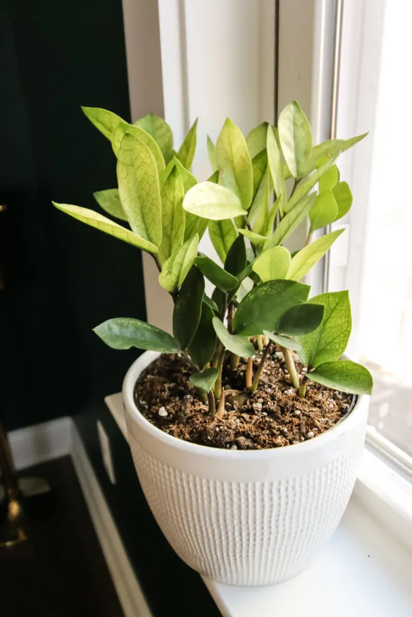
Estimate how far from the lens the zz plant seen at <236, 241> is. (Unit: cm)
roughly 51 cm
Quick one: the pot rim seen at <229, 453> nearer the lens than the spot at pixel <377, 422>?
yes
How much distance separates the camera from the white ceramic pot seen at <245, 494>, in cm?
roughly 47 cm
